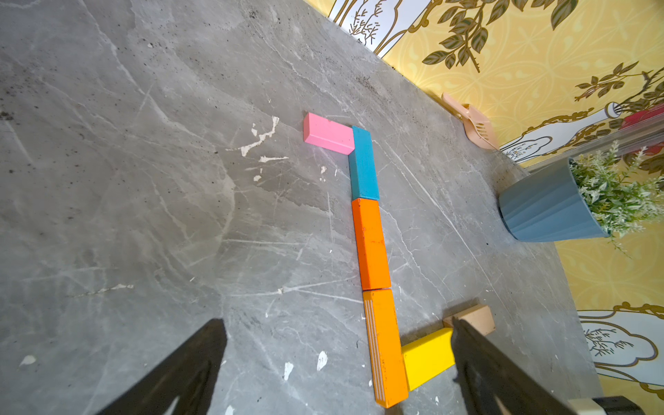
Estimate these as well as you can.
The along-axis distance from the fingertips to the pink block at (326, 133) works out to 200mm.
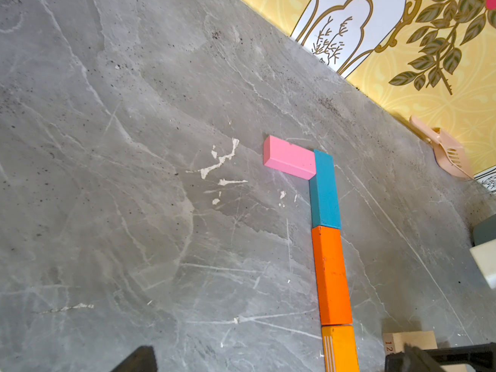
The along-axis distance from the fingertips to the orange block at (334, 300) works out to 119mm.
